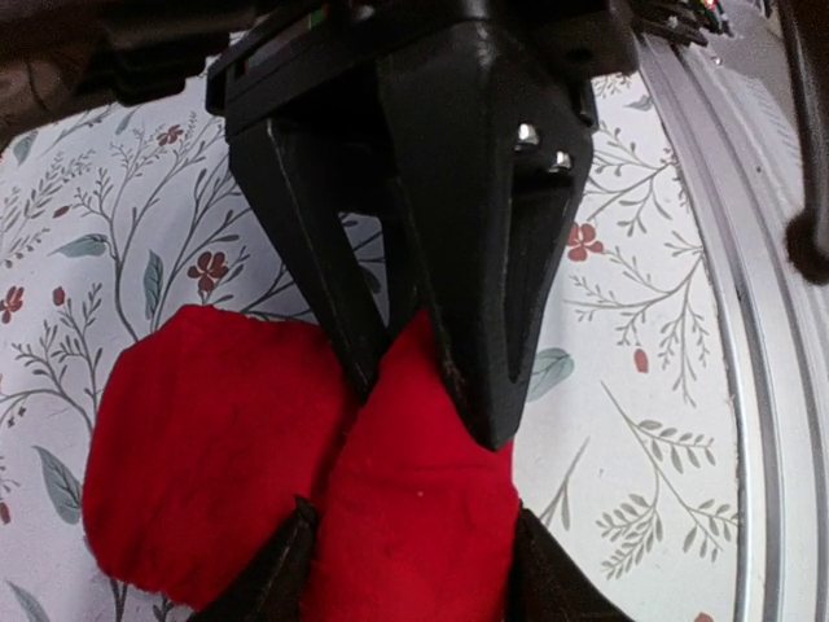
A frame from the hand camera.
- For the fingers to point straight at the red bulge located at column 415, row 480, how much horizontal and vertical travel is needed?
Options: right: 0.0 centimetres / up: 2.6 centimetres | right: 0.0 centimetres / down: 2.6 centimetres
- right: 0.0 centimetres / up: 2.6 centimetres
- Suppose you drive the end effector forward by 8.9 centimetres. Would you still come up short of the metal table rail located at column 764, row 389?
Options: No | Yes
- No
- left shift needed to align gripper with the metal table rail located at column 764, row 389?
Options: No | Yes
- No
